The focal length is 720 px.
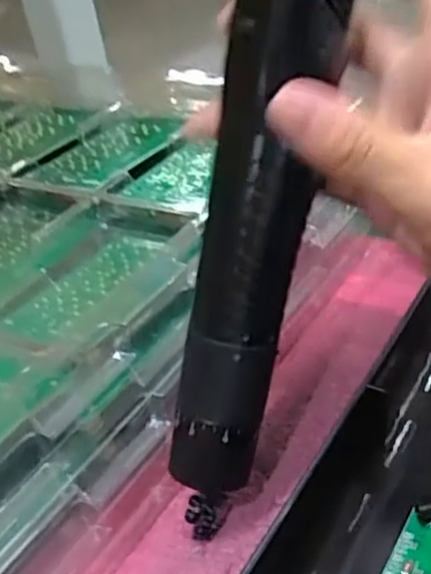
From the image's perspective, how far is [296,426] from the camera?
0.337 m

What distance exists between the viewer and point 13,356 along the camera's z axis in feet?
1.042

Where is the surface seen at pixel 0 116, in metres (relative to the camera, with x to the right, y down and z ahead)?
(-0.145, -0.112, 0.538)

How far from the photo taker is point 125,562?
0.290m

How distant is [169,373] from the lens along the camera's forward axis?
309mm

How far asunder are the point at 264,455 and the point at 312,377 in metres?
0.053

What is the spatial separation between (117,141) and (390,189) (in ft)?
0.888

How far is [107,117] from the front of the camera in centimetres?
51.2

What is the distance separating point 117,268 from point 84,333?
0.183ft

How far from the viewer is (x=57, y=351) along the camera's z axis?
1.045 ft

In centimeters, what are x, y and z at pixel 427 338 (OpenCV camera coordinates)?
(10.9, 2.7, 36.1)

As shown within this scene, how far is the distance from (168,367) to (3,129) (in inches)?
10.85

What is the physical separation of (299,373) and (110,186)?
0.143 meters

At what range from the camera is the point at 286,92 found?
0.227 metres

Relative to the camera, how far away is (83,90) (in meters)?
0.629

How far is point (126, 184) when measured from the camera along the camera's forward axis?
406 mm

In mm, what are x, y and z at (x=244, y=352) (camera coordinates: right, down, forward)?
(11, 24, 260)
